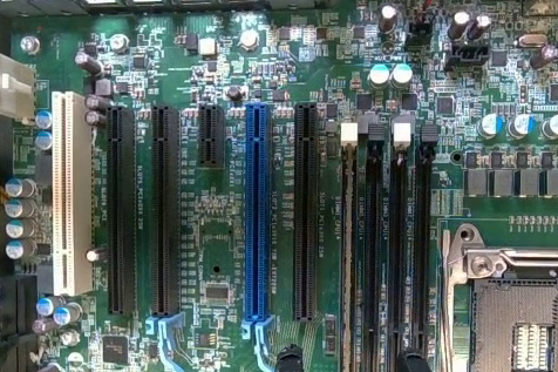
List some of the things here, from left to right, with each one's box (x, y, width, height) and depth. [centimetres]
1. white plastic connector: [52, 92, 41, 204]; 19.1 cm
2. white plastic connector: [340, 122, 19, 25]; 17.8 cm
3. white plastic connector: [393, 122, 18, 28]; 17.6 cm

